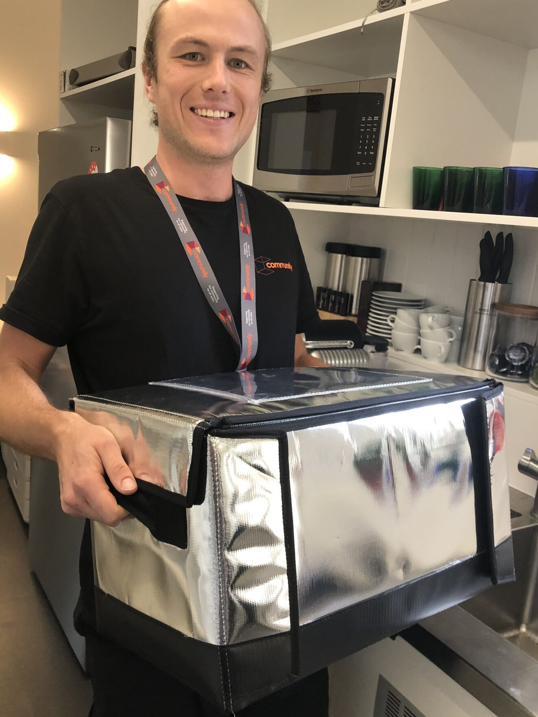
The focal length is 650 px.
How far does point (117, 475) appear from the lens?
1.94 feet

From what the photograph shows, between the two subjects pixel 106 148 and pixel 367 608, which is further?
pixel 106 148

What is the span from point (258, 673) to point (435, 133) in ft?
4.32

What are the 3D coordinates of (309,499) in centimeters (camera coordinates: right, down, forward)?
(4, 13, 59)

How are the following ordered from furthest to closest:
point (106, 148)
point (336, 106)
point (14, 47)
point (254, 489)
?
point (14, 47), point (106, 148), point (336, 106), point (254, 489)

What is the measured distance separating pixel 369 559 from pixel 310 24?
181 cm

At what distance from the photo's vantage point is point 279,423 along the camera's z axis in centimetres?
58

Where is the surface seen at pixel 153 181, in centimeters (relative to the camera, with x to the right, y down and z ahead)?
(-18, -28, 105)

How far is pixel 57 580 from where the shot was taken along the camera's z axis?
2.13 m

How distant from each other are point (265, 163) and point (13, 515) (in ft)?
6.54

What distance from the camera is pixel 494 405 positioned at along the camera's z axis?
0.79 meters

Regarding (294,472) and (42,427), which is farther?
(42,427)

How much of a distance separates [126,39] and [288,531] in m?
3.15

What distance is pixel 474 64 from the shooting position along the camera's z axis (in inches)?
60.7

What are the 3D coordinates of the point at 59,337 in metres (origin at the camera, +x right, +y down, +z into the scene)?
(-0.31, -0.03, 0.97)

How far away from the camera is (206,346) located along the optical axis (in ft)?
3.30

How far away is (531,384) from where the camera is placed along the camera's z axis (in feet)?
5.00

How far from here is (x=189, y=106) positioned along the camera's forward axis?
1.04 metres

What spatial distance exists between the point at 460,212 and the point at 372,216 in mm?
699

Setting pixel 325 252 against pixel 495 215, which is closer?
pixel 495 215

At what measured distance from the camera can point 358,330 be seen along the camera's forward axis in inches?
59.5

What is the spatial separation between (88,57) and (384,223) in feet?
5.87

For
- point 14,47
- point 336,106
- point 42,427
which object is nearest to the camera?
point 42,427
